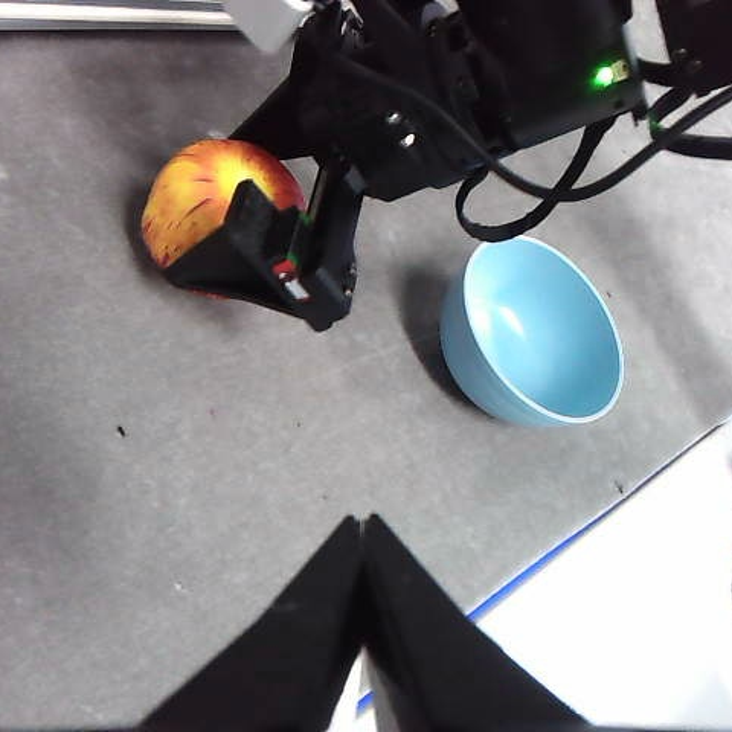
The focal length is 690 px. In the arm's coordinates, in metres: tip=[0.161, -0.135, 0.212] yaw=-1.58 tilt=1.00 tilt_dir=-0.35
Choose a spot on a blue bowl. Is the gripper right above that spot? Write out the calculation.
Blue bowl: at (529, 342)
Where the gripper would land: (131, 681)
Gap right in the image ≈ 0.220 m
Gap up in the image ≈ 0.219 m
Image right, in the arm's axes = (cos(yaw), sin(yaw)) = (cos(-1.58), sin(-1.58)) = (-0.009, -1.000)
Image up, in the arm's axes = (-sin(yaw), cos(yaw)) = (1.000, -0.009)
Move = gap right · image right + gap up · image up = 0.220 · (-0.009, -1.000) + 0.219 · (1.000, -0.009) = (0.217, -0.222) m
Target = tip + move = (0.161, -0.135) + (0.217, -0.222) = (0.378, -0.357) m
Length of the move = √(0.217² + (-0.222)²) = 0.310 m
Lined up (within 0.02 m)? 0.310 ≥ 0.02, so no
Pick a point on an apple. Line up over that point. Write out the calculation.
Apple: at (194, 186)
Where the gripper would land: (131, 681)
Gap right in the image ≈ -0.022 m, ignoring height (the point only appears right of the landing spot because of the viewpoint)
Gap up in the image ≈ 0.191 m
Image right, in the arm's axes = (cos(yaw), sin(yaw)) = (cos(-1.58), sin(-1.58)) = (-0.009, -1.000)
Image up, in the arm's axes = (-sin(yaw), cos(yaw)) = (1.000, -0.009)
Move = gap right · image right + gap up · image up = -0.022 · (-0.009, -1.000) + 0.191 · (1.000, -0.009) = (0.191, 0.020) m
Target = tip + move = (0.161, -0.135) + (0.191, 0.020) = (0.352, -0.115) m
Length of the move = √(0.191² + 0.020²) = 0.192 m
Lined up to begin with (within 0.02 m)? 0.192 ≥ 0.02, so no
